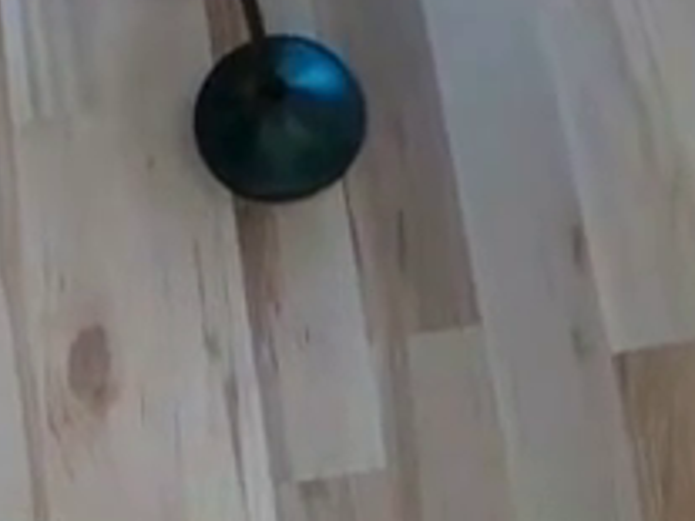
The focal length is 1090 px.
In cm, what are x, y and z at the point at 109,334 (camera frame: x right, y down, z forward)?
(-9.6, 3.0, 43.0)

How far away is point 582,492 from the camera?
410 mm

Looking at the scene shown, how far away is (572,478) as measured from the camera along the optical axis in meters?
0.411

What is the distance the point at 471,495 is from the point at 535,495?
2.3 cm

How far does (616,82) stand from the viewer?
0.455m

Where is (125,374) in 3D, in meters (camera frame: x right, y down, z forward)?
(-0.089, 0.046, 0.425)

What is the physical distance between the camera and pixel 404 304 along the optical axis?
0.431 metres

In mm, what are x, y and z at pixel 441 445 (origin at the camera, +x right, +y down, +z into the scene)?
(35, 71, 415)

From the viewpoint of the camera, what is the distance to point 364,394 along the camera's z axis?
42.1 centimetres

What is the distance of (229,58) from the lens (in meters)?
0.450

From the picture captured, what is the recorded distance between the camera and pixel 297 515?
408mm

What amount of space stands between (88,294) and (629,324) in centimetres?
21.0

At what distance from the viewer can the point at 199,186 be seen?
1.467ft

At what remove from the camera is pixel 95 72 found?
0.463 metres

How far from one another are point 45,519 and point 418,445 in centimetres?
14.8
